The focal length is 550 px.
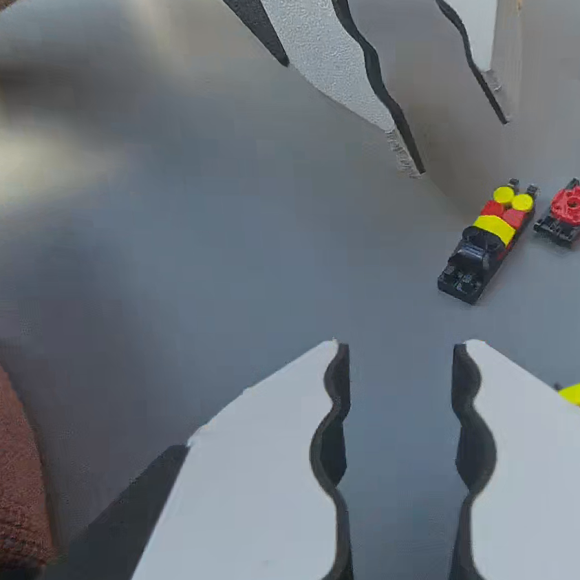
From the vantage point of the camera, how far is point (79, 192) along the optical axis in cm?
30.7

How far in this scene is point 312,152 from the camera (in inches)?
10.79

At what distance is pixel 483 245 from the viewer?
0.203 metres

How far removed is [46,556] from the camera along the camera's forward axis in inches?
7.89

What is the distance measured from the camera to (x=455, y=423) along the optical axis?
0.593 ft

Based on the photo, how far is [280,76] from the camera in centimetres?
30.9

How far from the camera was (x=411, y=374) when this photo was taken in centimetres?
19.7

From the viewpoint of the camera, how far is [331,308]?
8.82 inches
